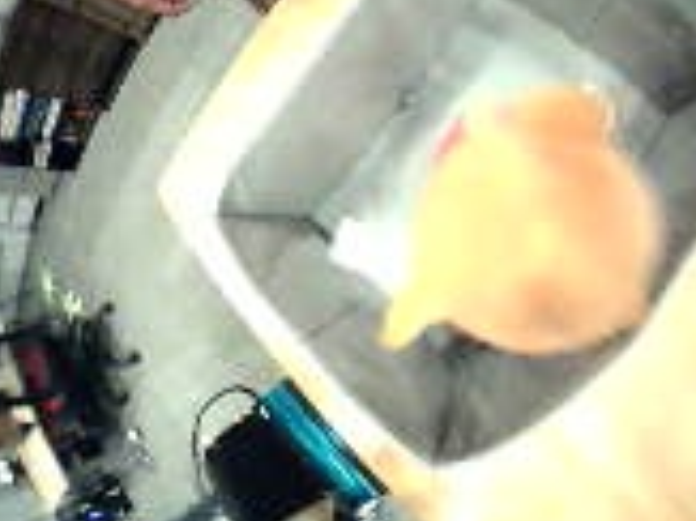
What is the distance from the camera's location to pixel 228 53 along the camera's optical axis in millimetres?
1287

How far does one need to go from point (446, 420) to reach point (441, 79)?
0.295 m

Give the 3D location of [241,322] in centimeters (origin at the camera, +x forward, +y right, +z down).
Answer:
(138.3, -46.8, 28.8)

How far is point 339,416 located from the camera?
1.207ft

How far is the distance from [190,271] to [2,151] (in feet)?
6.076

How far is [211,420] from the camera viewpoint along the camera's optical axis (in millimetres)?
1528

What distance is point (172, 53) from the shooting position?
144.1cm

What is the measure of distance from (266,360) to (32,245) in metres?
3.244

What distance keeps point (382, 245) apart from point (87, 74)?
2.335 meters

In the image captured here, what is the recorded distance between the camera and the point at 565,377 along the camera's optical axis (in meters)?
0.153

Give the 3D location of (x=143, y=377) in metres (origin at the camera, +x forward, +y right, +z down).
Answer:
(1.722, -1.247, 0.789)

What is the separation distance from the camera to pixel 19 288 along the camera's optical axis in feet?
8.188

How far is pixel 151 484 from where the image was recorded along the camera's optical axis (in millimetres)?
1876

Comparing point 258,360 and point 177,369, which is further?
point 177,369

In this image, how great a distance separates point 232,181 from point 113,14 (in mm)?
2223

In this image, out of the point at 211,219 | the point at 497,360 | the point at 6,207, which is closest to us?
the point at 211,219

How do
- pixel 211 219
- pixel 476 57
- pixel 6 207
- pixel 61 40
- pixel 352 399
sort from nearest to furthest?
pixel 352 399 → pixel 211 219 → pixel 476 57 → pixel 61 40 → pixel 6 207

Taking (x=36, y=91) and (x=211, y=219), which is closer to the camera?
(x=211, y=219)

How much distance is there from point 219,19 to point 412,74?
1.653 m

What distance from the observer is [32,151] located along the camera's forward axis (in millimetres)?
1598

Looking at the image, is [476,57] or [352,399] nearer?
[352,399]

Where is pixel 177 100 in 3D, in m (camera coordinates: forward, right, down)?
(1.447, -0.920, -0.870)

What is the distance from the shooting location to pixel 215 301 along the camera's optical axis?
4.692ft
